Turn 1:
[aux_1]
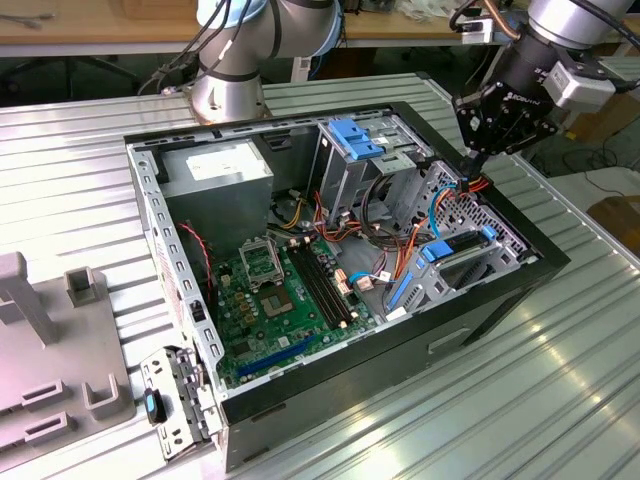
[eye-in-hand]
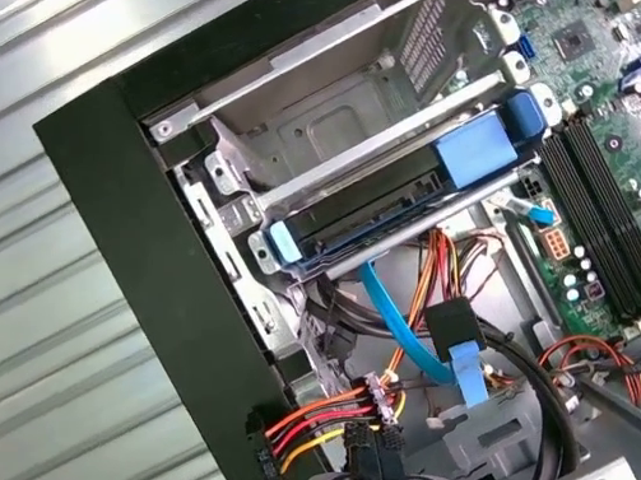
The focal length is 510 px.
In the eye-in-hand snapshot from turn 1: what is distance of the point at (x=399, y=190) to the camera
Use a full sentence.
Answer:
The point at (x=399, y=190) is at a depth of 7.9 inches.
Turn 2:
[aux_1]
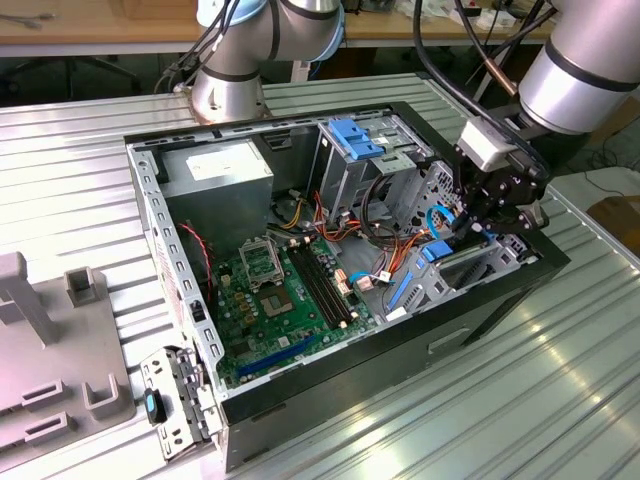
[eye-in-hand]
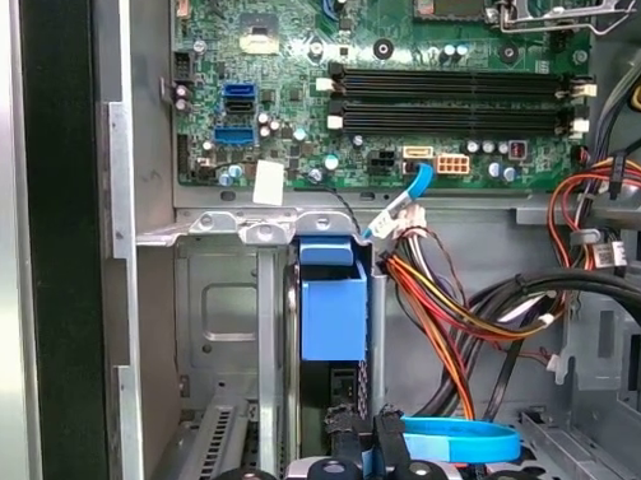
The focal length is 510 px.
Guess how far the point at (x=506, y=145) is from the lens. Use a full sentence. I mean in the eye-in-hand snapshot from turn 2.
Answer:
The camera sees the point at (x=506, y=145) at a depth of 11.7 inches.
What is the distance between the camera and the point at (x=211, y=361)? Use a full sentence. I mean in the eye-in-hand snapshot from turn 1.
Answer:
The image puts the point at (x=211, y=361) at a depth of 7.3 inches.
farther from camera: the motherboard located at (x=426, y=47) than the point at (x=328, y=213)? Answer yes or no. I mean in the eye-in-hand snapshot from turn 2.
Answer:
yes
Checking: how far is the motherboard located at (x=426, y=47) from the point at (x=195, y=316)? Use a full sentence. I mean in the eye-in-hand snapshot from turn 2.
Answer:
The Euclidean distance from the motherboard located at (x=426, y=47) to the point at (x=195, y=316) measures 8.5 inches.
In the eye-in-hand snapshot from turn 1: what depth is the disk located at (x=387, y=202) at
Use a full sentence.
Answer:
In camera coordinates, the disk located at (x=387, y=202) has a depth of 7.9 inches.
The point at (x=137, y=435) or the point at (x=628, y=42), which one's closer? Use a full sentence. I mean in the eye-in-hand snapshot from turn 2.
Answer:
Of the point at (x=628, y=42) and the point at (x=137, y=435), the shallower in depth is the point at (x=137, y=435).
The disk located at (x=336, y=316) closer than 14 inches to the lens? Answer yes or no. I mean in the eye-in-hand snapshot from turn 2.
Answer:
yes
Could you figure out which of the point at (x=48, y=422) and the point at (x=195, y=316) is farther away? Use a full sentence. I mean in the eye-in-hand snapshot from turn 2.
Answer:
Comparing how far the point at (x=48, y=422) and the point at (x=195, y=316) are from the camera, the farther is the point at (x=195, y=316).
